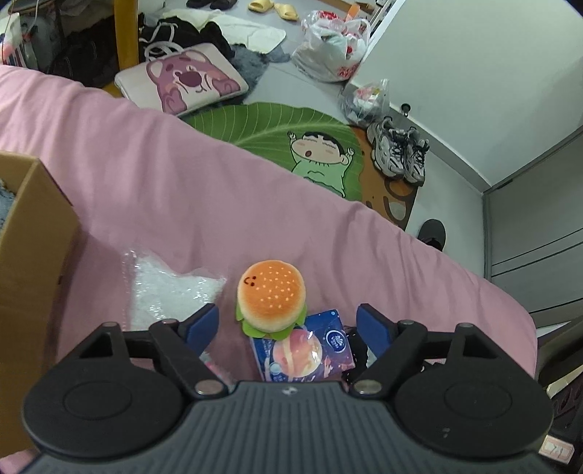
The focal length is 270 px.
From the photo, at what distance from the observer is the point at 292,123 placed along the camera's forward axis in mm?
838

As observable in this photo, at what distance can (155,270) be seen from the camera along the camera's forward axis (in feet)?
0.54

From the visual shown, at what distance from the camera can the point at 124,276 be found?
172 mm

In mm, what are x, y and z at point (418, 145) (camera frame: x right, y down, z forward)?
(468, -348, 847)

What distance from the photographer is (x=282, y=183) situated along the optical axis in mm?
233

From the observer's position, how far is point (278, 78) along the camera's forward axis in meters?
0.90

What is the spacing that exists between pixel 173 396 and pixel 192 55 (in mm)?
945

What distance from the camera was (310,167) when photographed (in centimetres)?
79.6

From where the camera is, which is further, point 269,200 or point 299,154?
point 299,154

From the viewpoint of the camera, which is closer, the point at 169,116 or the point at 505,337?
the point at 169,116

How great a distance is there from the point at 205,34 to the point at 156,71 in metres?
0.32

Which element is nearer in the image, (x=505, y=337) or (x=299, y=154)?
(x=505, y=337)

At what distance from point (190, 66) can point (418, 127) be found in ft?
2.96

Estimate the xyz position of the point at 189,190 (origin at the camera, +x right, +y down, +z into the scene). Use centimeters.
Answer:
(-7.9, -4.2, 20.5)

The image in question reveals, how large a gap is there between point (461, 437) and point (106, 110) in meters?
0.32

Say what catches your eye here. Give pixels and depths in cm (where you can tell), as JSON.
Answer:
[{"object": "pink bear-print cushion", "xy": [186, 80], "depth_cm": 65.6}, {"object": "glossy blue tissue pack", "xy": [304, 350], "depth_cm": 17.8}, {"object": "brown cardboard box", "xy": [33, 263]}, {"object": "green leaf-shaped cartoon rug", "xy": [288, 135], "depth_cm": 81.6}, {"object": "pink bed sheet", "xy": [182, 190], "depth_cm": 20.3}, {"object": "plush hamburger toy", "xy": [272, 301], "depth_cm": 17.0}]

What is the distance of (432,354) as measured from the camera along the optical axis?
3.42 inches

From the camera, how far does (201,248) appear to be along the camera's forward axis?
196 millimetres
